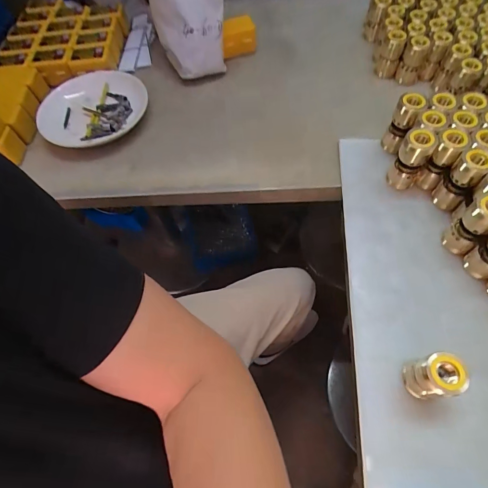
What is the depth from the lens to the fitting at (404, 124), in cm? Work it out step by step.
Opposite edges: (419, 93), (383, 149)
Actual size parallel to the image plane ≈ 10.5 cm
Size in the image = √((419 - 383)² + (149 - 93)²) = 67 px
Focal length ≈ 330 px
Depth = focal length · actual size / size in the image = 330 · 10.5 / 67 = 51.7 cm
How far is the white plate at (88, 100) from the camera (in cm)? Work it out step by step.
Opposite edges: (35, 124), (148, 95)
Actual size parallel to the image plane ≈ 22.6 cm
Size in the image = √((148 - 35)² + (124 - 95)²) = 117 px
Depth = focal length · actual size / size in the image = 330 · 22.6 / 117 = 63.7 cm
